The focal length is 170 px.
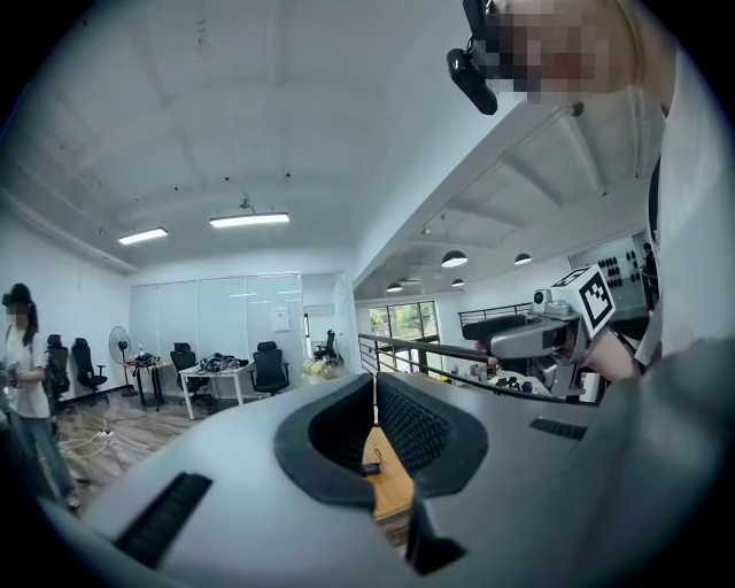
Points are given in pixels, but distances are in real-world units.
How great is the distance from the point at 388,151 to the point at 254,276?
3.29 metres

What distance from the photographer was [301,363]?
318.0 cm

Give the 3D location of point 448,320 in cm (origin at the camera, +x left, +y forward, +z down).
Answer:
(-369.4, 770.8, 139.1)

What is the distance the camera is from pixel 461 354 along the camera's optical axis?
1152 mm

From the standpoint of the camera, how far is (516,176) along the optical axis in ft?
9.04

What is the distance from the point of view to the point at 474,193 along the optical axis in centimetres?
344.4

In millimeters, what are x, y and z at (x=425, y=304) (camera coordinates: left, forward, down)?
(-2586, 7865, 624)

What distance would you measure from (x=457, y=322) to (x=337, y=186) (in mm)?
7761

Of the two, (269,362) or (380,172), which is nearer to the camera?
(380,172)

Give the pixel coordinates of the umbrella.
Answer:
(370, 469)

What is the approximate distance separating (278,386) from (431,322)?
6.92 metres

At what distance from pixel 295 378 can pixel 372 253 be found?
9.268 ft

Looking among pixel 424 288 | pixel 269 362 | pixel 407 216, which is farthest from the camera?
pixel 424 288

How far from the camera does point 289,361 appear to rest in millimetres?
3117

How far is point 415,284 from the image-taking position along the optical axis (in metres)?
6.94

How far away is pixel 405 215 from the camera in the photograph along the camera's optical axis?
5.405 ft

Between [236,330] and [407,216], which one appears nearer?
[407,216]

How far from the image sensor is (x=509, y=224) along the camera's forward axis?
4569 mm
